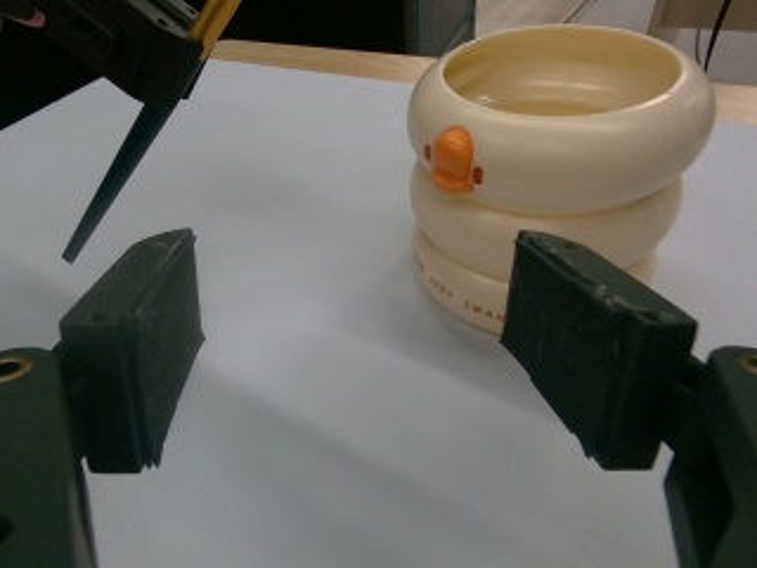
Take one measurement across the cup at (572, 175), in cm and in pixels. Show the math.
Real span ≈ 9.4 cm
Opposite edges: (409, 182), (681, 172)
Apparent span = √((681 − 409)² + (182 − 172)²) = 272 px
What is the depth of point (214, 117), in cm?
43.5
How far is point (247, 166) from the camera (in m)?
0.371
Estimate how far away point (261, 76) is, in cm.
47.8
